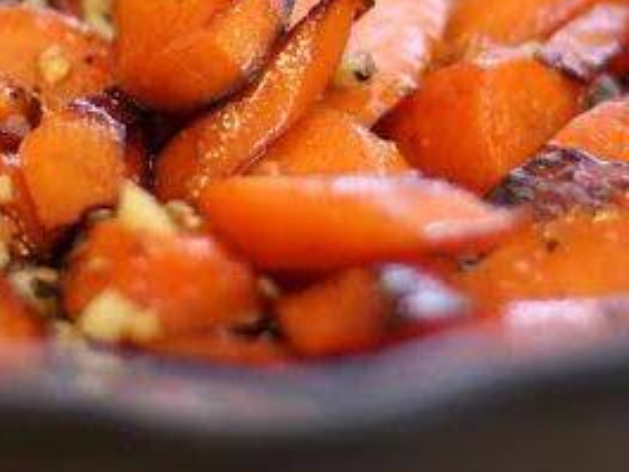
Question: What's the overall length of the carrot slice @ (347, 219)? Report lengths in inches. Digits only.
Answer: 1.6

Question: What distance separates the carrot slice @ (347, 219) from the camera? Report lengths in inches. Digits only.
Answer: 13.1

